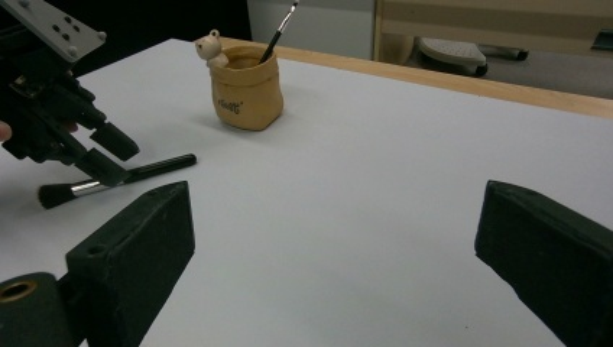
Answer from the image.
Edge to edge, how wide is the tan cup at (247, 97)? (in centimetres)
It's about 7.3 centimetres across.
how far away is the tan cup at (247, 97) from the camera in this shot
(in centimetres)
Its depth is about 34.2 centimetres.
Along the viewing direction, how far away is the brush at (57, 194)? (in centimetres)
I'd say 29.4 centimetres.
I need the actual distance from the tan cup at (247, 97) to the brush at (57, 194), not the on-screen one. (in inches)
That's roughly 8.1 inches.
